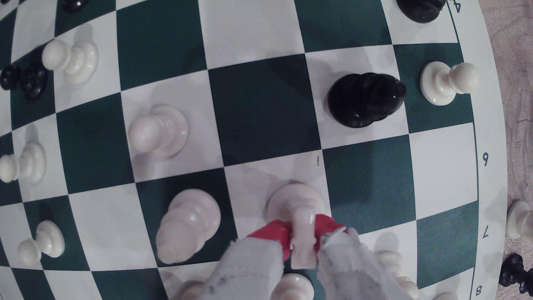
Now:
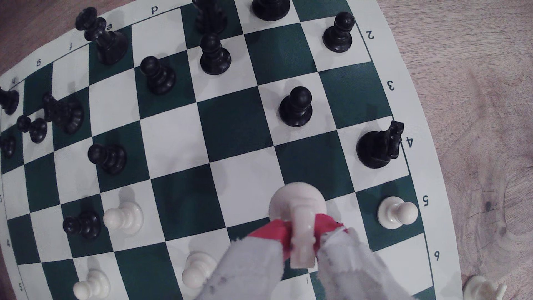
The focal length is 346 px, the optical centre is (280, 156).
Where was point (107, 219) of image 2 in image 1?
[44, 55]
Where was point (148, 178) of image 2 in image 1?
[113, 11]
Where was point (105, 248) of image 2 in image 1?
[45, 111]
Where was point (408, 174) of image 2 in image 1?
[456, 43]
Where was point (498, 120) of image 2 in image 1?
out of view
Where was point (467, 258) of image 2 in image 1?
[514, 174]
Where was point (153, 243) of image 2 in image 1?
[103, 95]
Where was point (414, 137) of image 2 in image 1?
[462, 5]
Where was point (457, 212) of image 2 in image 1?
[508, 110]
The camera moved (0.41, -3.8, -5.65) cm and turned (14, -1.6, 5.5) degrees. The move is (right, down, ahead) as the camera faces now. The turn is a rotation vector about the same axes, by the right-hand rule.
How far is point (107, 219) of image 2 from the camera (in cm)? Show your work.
Same point in image 1: (44, 55)
Lens distortion: too large to triangulate
Estimated depth ≈ 15.2 cm
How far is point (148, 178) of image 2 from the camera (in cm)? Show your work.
Same point in image 1: (113, 11)
Lens distortion: too large to triangulate
Estimated depth ≈ 18.6 cm
